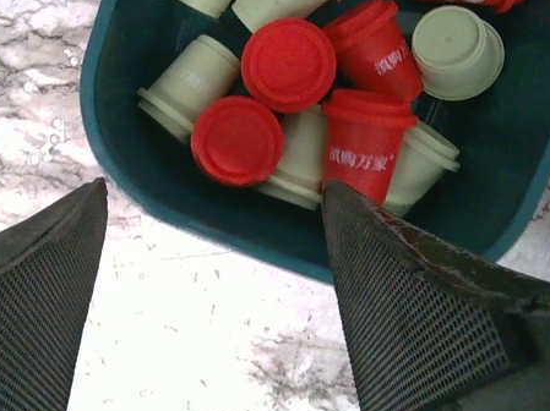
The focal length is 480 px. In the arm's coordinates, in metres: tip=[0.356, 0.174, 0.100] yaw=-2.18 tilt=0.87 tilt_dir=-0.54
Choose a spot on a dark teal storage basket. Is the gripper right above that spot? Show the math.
Dark teal storage basket: pixel (511, 131)
Where the gripper would land: (216, 182)
Offset right in the image: about 0.111 m
Offset up in the image: about 0.020 m
Image right, in the arm's axes = (cos(yaw), sin(yaw)) = (cos(-2.18), sin(-2.18)) = (-0.572, -0.820)
Image up, in the arm's axes = (-sin(yaw), cos(yaw)) = (0.820, -0.572)
Move = offset right * image right + offset up * image up = 0.111 * (-0.572, -0.820) + 0.020 * (0.820, -0.572) = (-0.047, -0.102) m
Target = tip + move = (0.356, 0.174) + (-0.047, -0.102) = (0.309, 0.072) m
Length of the move = sqrt((-0.047)^2 + (-0.102)^2) = 0.112 m
Lined up (within 0.02 m)? 0.112 >= 0.02, so no
